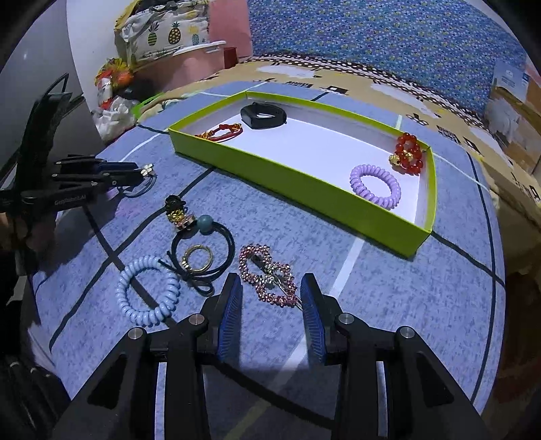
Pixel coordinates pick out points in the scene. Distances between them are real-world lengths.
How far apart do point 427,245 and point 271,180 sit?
0.469 ft

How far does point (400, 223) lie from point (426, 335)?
0.080 metres

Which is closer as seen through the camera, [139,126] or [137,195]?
[137,195]

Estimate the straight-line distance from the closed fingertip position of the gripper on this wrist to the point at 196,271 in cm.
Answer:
5.1

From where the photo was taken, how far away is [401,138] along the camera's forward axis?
0.601ft

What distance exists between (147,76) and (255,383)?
1.402m

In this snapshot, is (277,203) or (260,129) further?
(260,129)

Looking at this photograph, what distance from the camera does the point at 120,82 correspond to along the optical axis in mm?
721

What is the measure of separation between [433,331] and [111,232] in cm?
27.8

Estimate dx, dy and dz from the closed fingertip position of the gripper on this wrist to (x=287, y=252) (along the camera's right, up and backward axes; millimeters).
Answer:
(11, 19, -13)

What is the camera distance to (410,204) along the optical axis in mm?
165

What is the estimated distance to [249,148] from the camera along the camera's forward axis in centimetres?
22.1

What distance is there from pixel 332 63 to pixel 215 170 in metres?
1.263

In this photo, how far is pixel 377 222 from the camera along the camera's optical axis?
5.08 inches

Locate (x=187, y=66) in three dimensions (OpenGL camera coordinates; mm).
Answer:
(-422, 836, -781)

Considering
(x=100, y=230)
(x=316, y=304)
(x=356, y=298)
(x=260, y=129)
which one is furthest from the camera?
(x=260, y=129)

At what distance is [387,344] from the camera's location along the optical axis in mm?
63

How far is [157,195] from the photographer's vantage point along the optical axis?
184mm

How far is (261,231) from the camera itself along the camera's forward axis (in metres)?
0.154

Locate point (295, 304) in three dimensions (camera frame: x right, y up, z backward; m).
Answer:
(0.016, -0.047, -0.120)

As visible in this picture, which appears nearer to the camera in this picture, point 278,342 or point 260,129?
point 278,342

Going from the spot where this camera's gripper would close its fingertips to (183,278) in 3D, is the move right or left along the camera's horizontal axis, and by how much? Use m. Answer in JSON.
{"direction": "left", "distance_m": 0.059}

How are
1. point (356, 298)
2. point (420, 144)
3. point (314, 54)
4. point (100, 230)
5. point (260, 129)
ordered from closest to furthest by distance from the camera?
point (356, 298)
point (100, 230)
point (420, 144)
point (260, 129)
point (314, 54)

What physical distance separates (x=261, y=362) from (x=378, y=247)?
11.3 cm

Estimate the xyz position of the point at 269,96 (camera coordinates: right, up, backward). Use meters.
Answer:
(0.000, 0.194, -0.267)

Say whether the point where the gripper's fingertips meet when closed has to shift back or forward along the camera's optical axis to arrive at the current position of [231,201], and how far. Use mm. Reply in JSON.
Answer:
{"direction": "forward", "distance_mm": 43}

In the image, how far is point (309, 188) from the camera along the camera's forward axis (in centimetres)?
14.7
